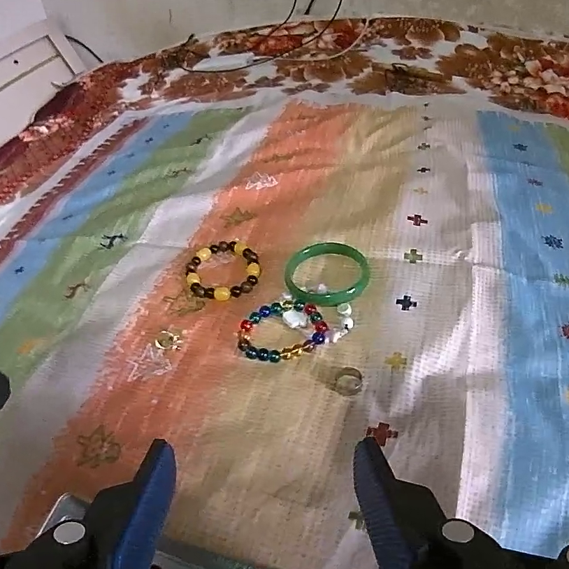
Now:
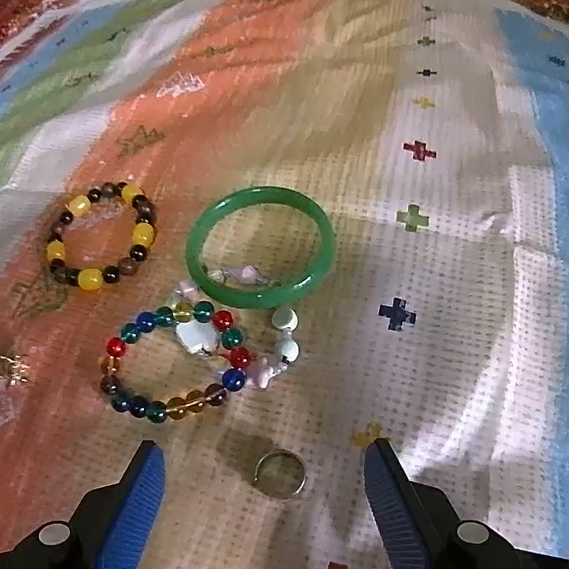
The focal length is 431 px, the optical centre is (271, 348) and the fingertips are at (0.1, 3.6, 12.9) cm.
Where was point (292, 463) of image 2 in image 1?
[354, 378]
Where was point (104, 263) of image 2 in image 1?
[230, 285]
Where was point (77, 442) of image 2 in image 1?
[223, 376]
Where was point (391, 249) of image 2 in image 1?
[402, 272]
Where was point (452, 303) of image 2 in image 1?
[437, 296]
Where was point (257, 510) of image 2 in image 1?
[336, 401]
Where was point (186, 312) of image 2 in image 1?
[289, 305]
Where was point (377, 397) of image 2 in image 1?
[398, 341]
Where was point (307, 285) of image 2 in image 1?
[355, 292]
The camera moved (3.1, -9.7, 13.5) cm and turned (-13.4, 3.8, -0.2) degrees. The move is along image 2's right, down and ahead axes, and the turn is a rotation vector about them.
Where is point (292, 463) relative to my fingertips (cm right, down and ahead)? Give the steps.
Match in image 1: (354, 378)
Lens distortion: small
Corrected for the turn = (354, 378) rotated by (13.4, -3.8, 0.2) degrees = (325, 277)
Disparity in y = 277 - 463 = -186 px
Pixels from centre = 277 - 348 = -71 px
Depth = (focal length * move down - pixels from centre * move ahead) / disparity = (431 * (-9.7) - (-71) * 13.5) / (-186) = (-4180.7 - (-958.5)) / (-186) = -3222.2 / (-186) = 17.3 cm
Right of the camera: about 0.9 cm
Down from the camera: about 4.8 cm
Offset = (right, down, depth) - fingertips = (0.9, 4.8, 17.3) - (0.1, 3.6, 12.9) = (0.8, 1.2, 4.4) cm
Would the fingertips close on that exact spot? no
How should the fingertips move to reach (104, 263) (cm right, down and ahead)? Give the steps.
Match in image 1: (230, 285)
Lens distortion: too large to triangulate
Depth by eye: about 22.5 cm
Right of the camera: about -9.3 cm
Down from the camera: about -4.7 cm
Offset = (right, down, depth) - fingertips = (-9.3, -4.7, 22.5) - (0.1, 3.6, 12.9) = (-9.4, -8.3, 9.6) cm
Would the fingertips close on that exact spot? no
